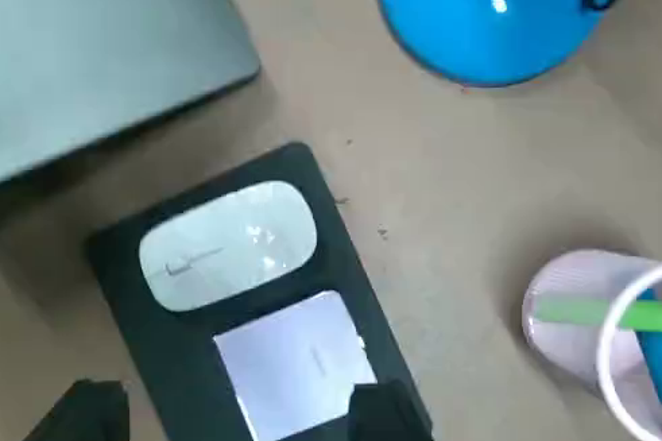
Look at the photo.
the white mouse length - 4.3 in
object width the white mouse - 2.3 in
closest between the phone and the grey laptop - the grey laptop
the phone width, estimated - 3.5 in
